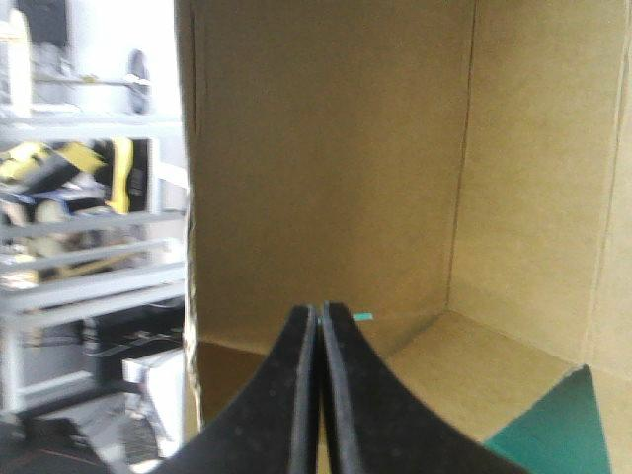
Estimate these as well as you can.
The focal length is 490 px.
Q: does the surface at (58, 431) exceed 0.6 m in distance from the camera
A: Yes.
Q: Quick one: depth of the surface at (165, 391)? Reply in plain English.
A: About 1.47 m from the camera.
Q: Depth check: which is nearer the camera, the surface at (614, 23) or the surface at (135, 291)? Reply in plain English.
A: The surface at (614, 23), I think.
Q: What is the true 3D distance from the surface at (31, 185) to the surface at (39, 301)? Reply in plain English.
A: Somewhere around 1.62 m.
